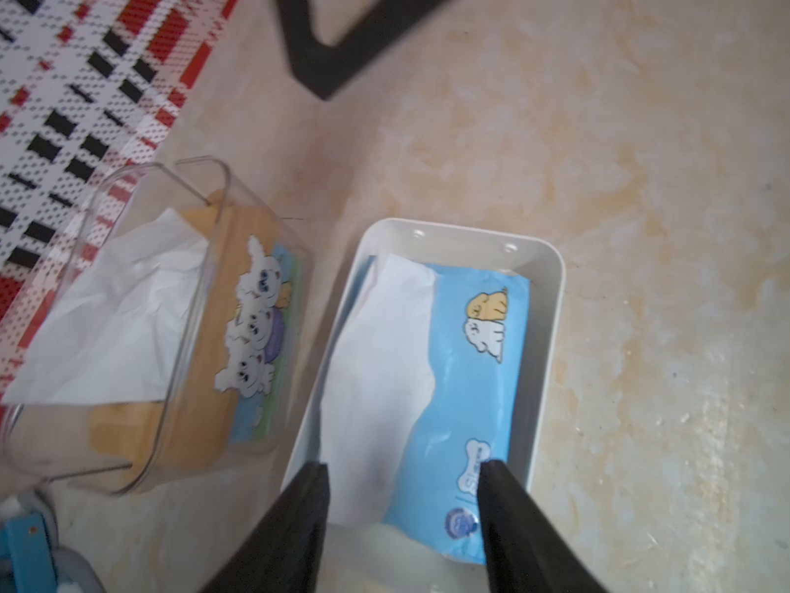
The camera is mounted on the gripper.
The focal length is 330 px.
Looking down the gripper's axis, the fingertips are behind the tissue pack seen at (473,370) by 8 cm.
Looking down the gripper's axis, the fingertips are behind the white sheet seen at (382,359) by 8 cm.
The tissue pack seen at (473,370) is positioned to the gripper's right.
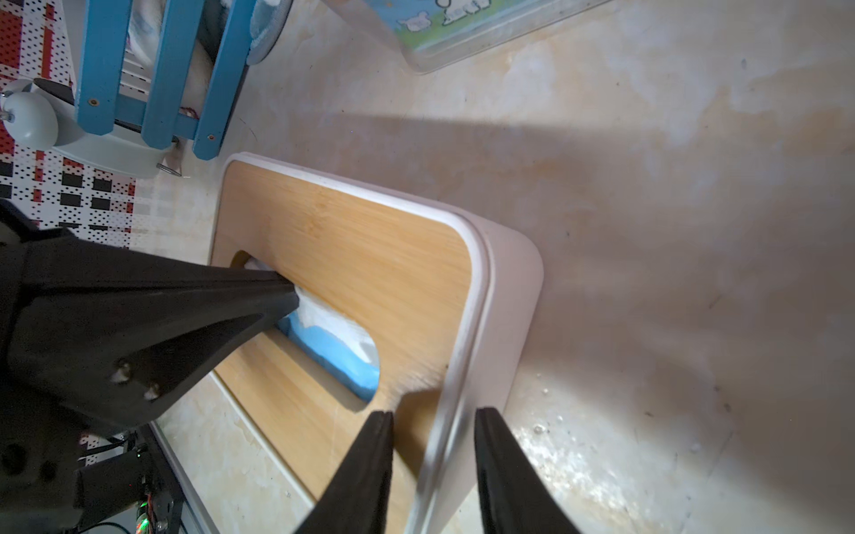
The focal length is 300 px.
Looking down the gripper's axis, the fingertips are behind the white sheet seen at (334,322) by 4 cm.
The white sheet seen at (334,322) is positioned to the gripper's left.
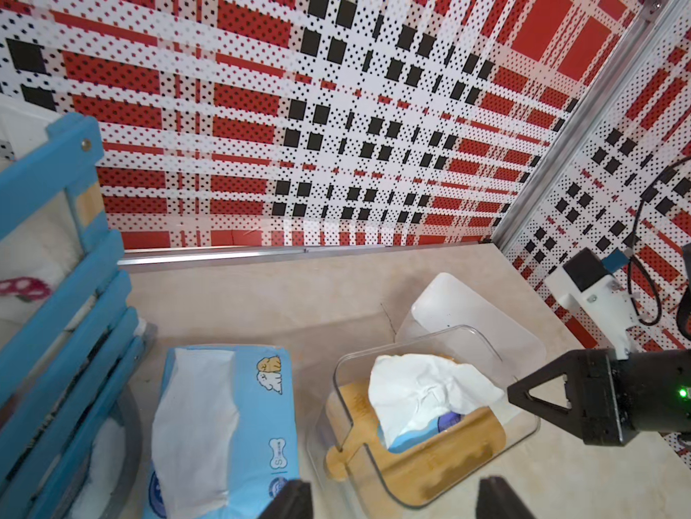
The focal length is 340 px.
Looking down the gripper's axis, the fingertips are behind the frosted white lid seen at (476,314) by 39 cm.
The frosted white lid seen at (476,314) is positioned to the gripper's right.
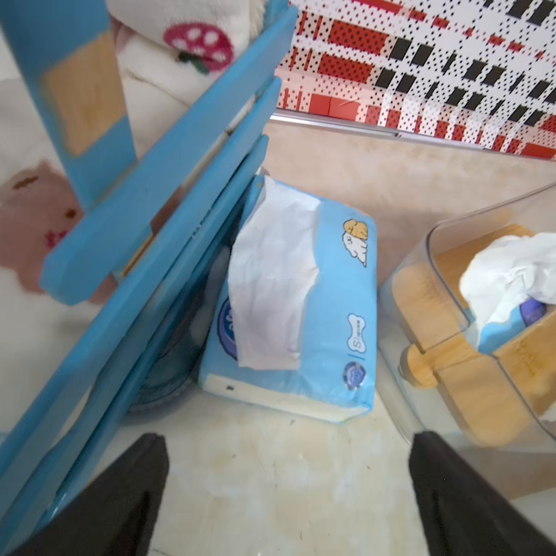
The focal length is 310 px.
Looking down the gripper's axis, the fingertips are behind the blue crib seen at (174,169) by 5 cm.
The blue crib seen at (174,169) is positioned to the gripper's left.
